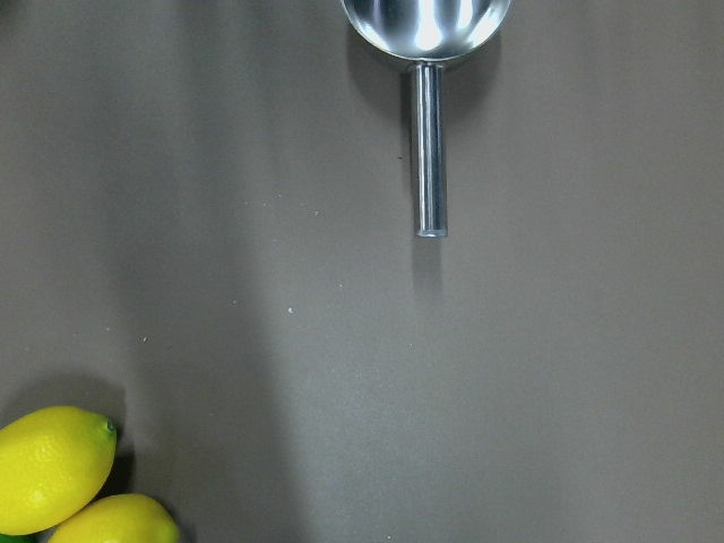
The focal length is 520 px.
Relative to the camera, the point at (11, 29) sits at a depth of 0.318 m.
The point at (144, 373) has a depth from the camera of 0.348 m.
The estimated depth of the point at (520, 169) from the camera is 0.337 m.
The point at (217, 61) sits 0.324 m from the camera.
Looking through the camera, the point at (662, 242) is about 0.346 m away.
